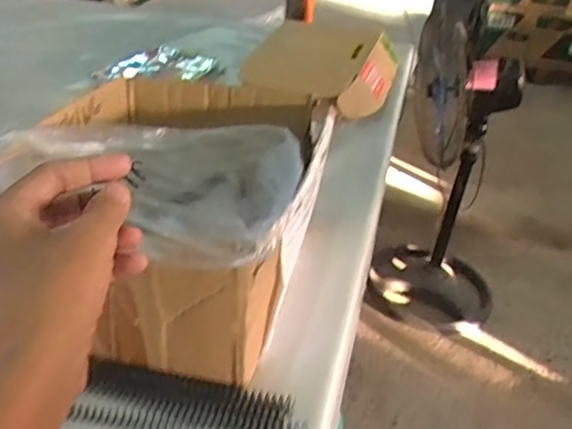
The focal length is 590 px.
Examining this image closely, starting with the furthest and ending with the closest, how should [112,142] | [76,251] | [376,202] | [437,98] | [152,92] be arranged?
[437,98] → [376,202] → [152,92] → [112,142] → [76,251]

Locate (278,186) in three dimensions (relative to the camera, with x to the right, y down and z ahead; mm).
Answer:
(-6, -25, 518)

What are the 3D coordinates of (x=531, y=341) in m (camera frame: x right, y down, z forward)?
(0.683, 0.354, 1.660)

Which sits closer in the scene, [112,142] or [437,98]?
[112,142]

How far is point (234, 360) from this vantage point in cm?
49.3

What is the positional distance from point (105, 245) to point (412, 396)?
137.0 centimetres

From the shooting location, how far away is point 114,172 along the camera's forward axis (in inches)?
12.43

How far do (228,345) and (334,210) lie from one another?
30.5 centimetres

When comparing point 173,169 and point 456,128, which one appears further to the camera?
point 456,128

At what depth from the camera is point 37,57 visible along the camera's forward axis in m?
1.13

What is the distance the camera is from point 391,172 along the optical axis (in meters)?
2.27

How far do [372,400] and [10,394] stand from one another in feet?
4.52

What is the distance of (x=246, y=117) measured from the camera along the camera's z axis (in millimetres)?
670

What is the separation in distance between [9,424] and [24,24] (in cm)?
129.8

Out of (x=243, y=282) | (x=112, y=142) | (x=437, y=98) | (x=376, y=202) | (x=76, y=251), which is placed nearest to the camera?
(x=76, y=251)

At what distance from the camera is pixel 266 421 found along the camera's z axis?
0.49m

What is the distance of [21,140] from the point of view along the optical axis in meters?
0.51

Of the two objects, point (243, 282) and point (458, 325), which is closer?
point (243, 282)

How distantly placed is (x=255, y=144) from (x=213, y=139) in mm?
46

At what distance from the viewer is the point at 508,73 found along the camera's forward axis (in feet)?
4.42

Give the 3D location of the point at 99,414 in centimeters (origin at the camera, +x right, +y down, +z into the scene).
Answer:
(-15.4, 16.5, 48.3)

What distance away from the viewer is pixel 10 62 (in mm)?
1081

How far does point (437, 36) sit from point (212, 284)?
1048mm
